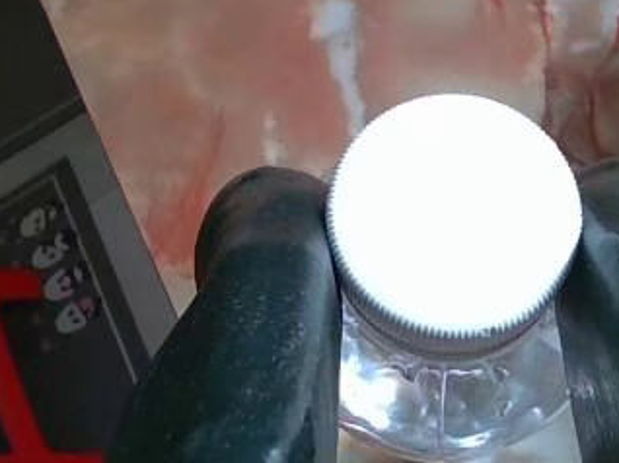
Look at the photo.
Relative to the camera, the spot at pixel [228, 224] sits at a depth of 8.4 cm.
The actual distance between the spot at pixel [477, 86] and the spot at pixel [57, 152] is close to 93.5 cm.
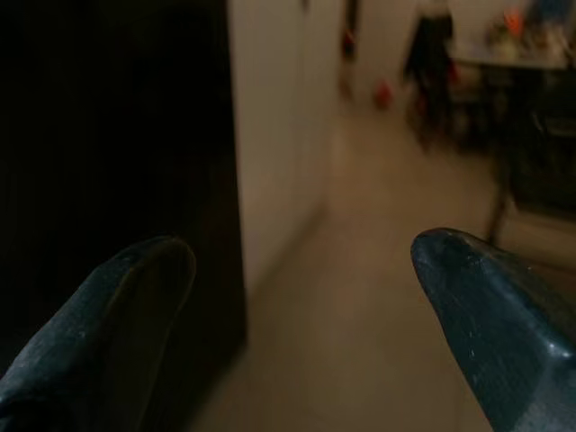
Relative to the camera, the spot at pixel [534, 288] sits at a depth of 6.5 cm.
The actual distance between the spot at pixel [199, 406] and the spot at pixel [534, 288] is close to 89.3 cm.
